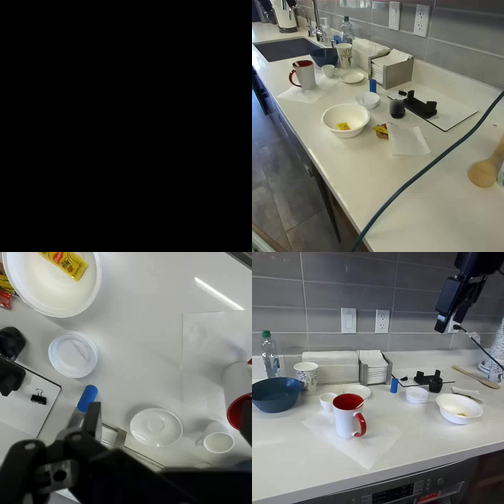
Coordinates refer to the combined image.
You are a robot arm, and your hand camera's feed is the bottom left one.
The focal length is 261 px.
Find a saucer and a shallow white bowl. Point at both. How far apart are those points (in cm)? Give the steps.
Saucer: at (156, 427), depth ≈ 61.7 cm
Shallow white bowl: at (51, 290), depth ≈ 46.4 cm
Offset across the image ≈ 34.3 cm
Depth offset = 61.7 − 46.4 = 15.3 cm
Straight-line distance = √(offset across the image² + depth offset²) = √(34.3² + 15.3²) = 37.6 cm
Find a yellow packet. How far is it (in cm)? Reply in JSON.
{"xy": [65, 263], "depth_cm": 44.0}
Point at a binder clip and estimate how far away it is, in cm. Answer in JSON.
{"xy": [38, 398], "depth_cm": 62.2}
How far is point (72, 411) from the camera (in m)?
0.637
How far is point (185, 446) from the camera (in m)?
0.645
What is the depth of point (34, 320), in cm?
51.3
